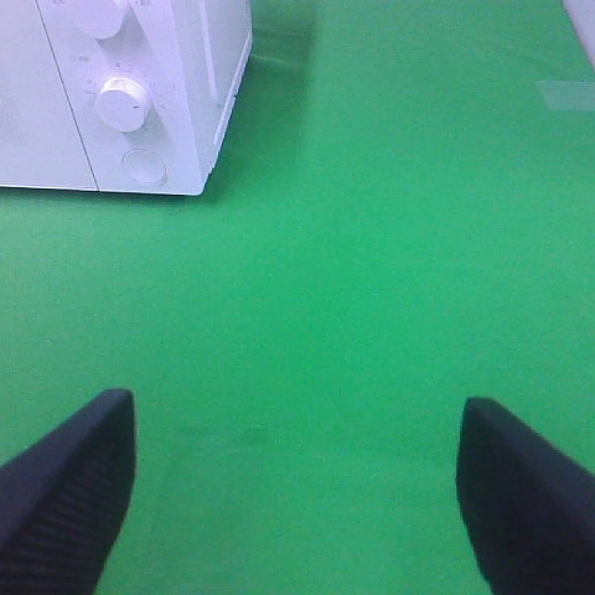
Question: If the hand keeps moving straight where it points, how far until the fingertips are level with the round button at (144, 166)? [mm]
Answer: 407mm along the approach axis.

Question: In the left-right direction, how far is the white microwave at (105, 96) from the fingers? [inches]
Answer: It's 5.2in left.

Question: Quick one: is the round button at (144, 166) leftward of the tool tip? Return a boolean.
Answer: true

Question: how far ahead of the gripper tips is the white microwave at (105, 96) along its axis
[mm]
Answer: About 363mm along the axis.

